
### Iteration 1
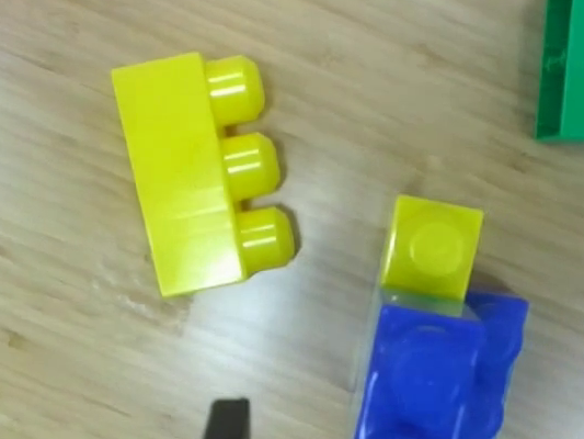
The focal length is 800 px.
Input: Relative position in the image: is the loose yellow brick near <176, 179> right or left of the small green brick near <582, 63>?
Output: Left.
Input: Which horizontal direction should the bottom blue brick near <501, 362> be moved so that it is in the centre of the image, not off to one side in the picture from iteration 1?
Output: Left.

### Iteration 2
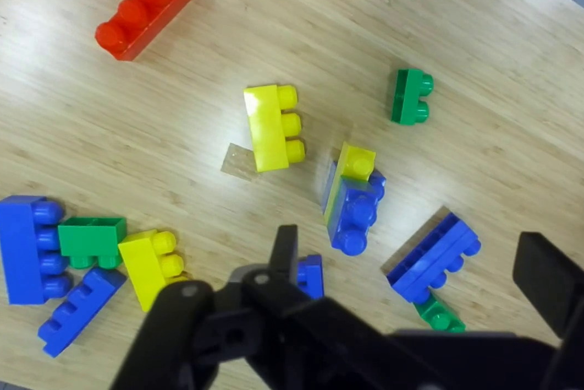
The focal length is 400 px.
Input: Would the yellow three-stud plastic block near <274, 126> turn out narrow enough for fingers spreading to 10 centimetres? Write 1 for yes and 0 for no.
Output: 1
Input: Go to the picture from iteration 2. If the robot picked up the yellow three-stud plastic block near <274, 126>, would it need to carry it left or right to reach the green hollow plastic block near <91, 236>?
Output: Left.
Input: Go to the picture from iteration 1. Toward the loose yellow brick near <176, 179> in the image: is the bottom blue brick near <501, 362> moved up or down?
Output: Up.
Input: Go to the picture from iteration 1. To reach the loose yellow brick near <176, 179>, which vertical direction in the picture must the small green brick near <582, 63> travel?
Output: Down.
